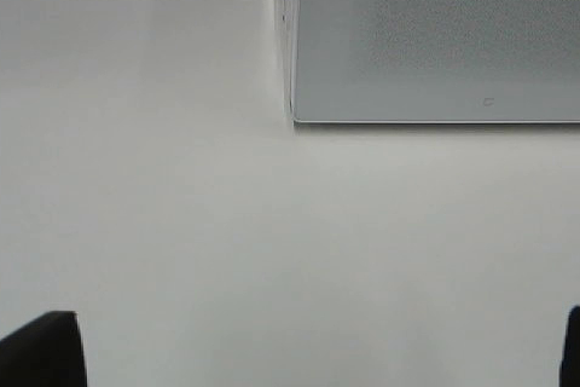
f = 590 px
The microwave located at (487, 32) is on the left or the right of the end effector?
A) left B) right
B) right

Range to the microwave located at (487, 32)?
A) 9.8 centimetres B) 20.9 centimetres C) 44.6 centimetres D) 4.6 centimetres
C) 44.6 centimetres

